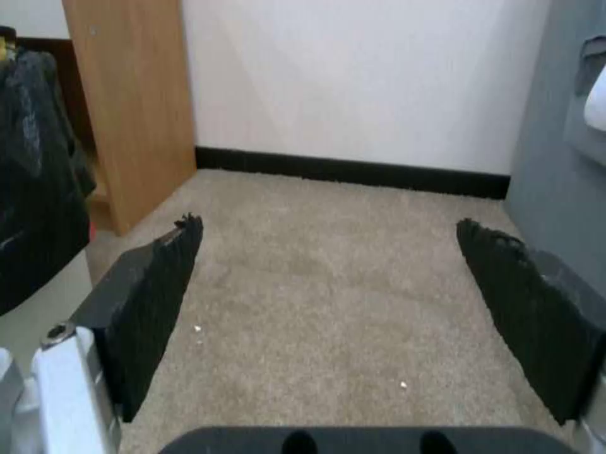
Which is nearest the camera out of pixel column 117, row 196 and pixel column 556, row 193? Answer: pixel column 556, row 193
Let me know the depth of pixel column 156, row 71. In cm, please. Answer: 69.7 cm
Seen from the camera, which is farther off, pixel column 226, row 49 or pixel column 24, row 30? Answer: pixel column 226, row 49
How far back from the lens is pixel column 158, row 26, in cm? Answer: 68.8 cm
